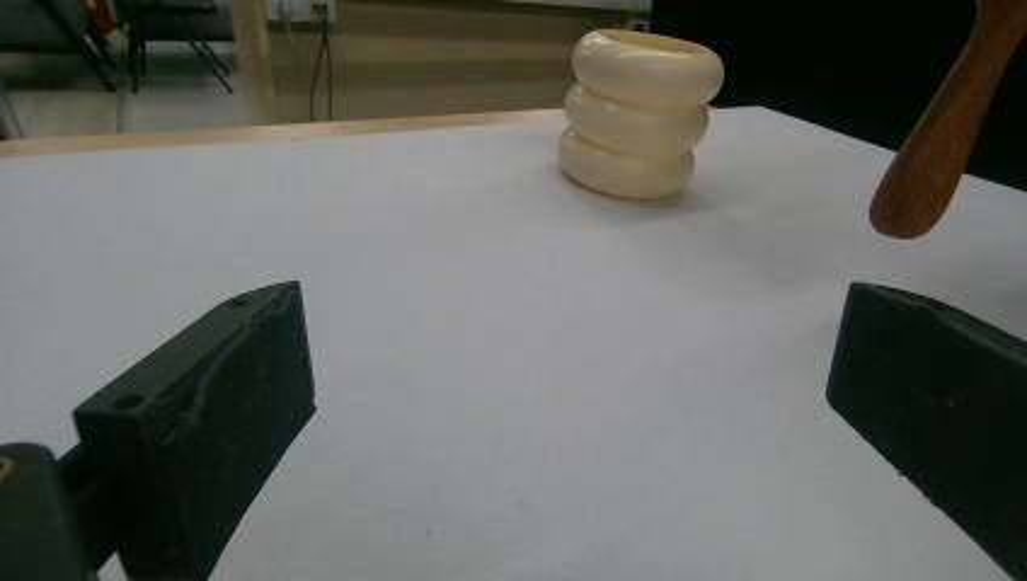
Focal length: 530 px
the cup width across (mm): 98
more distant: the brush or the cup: cup
